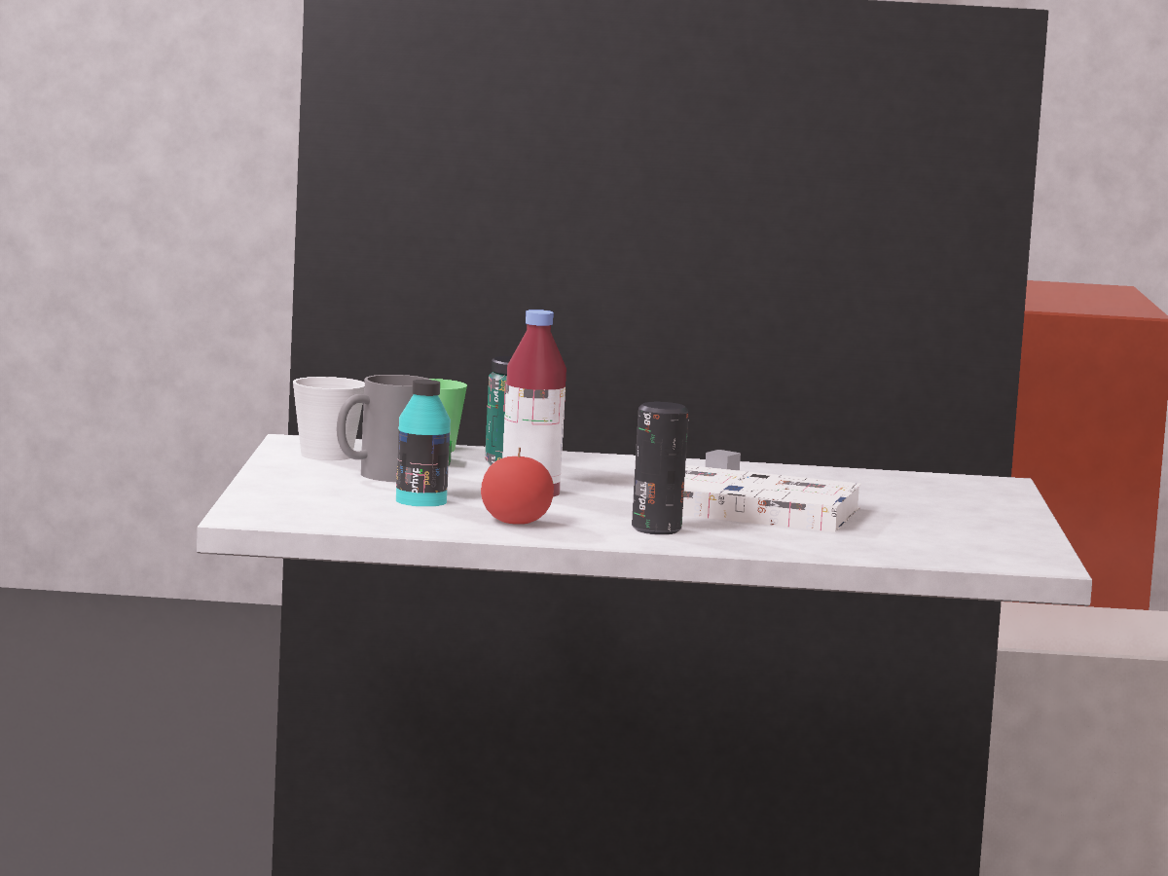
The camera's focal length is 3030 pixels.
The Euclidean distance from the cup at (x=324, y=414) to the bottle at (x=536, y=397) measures 0.29 m.
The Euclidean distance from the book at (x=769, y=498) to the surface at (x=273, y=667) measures 2.68 m.
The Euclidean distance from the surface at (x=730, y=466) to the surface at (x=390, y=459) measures 0.40 m.
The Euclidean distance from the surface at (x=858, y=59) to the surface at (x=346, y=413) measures 0.88 m.
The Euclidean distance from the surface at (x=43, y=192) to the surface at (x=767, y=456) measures 2.66 m.
